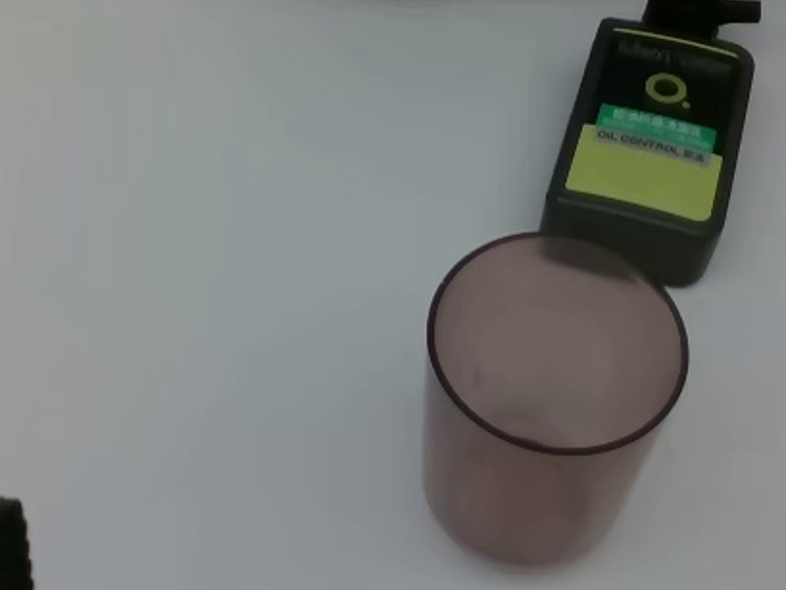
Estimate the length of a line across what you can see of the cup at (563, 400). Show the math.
Physical span ≈ 6.3 cm
Edges: (428, 396), (674, 405)
Span in the image = √((674 − 428)² + (405 − 396)²) = 246 px
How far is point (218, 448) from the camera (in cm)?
40.1
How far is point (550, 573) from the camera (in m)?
0.38
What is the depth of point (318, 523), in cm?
38.6
